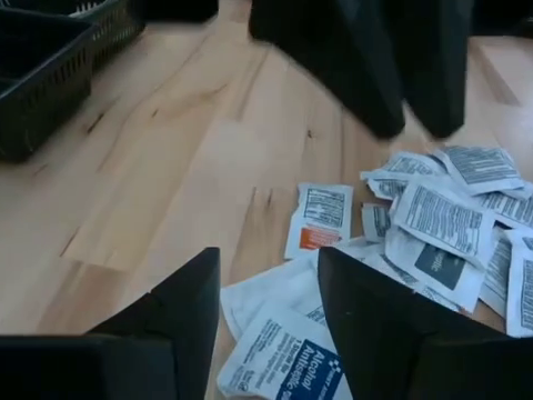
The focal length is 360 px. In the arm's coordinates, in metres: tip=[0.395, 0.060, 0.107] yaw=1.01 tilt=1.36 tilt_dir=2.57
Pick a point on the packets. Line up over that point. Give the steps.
Packets: at (436, 222)
Where the gripper would land: (262, 370)
Error right in the picture ≈ 0.095 m
Error up in the picture ≈ 0.073 m
Picture right, in the arm's axes = (cos(yaw), sin(yaw)) = (cos(1.01), sin(1.01)) = (0.532, 0.847)
Picture up, in the arm's axes = (-sin(yaw), cos(yaw)) = (-0.847, 0.532)
Move = error right · picture right + error up · picture up = 0.095 · (0.532, 0.847) + 0.073 · (-0.847, 0.532) = (-0.011, 0.119) m
Goal = tip + move = (0.395, 0.060) + (-0.011, 0.119) = (0.384, 0.179) m
Length of the move = √((-0.011)² + 0.119²) = 0.120 m
Lined up to begin with (within 0.02 m)? 0.120 ≥ 0.02, so no
